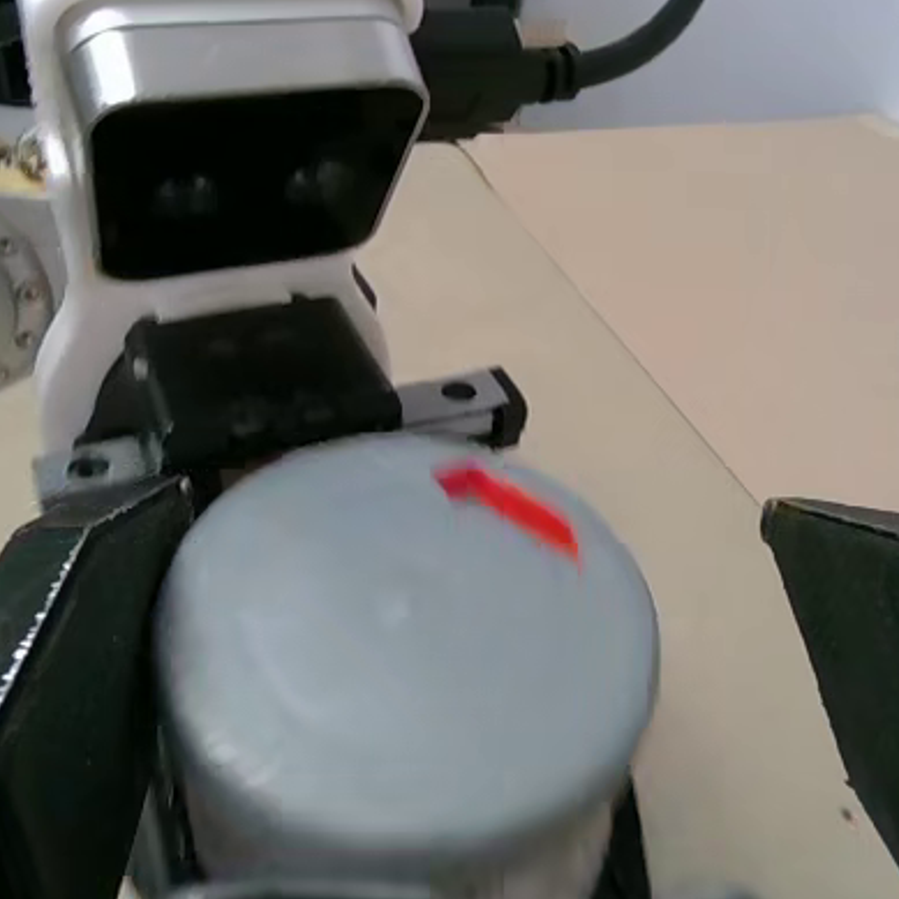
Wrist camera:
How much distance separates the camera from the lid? 8.3 centimetres
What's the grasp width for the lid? 4.6 centimetres
